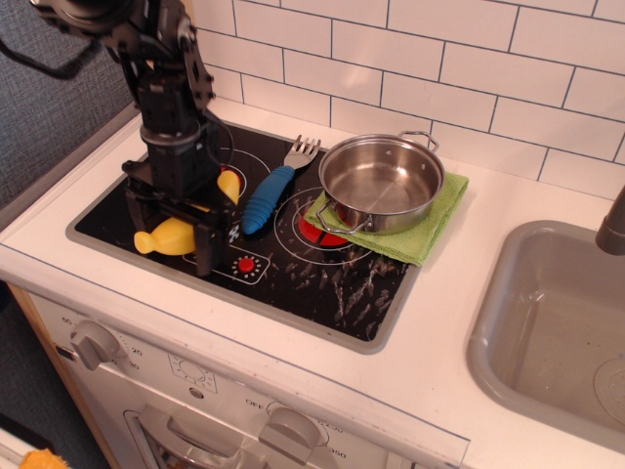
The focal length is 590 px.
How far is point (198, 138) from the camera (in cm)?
40.8
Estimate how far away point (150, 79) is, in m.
0.38
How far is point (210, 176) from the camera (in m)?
0.43
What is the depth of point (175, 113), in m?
0.38
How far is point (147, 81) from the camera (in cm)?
37.4
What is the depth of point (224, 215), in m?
0.41
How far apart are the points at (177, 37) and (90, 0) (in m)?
0.08
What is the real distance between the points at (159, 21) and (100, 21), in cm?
5.1
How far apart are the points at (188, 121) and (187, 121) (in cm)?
0.2
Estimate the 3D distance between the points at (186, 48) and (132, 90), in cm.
5.3
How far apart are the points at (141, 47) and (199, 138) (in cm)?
8.8
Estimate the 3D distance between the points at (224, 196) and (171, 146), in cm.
5.2
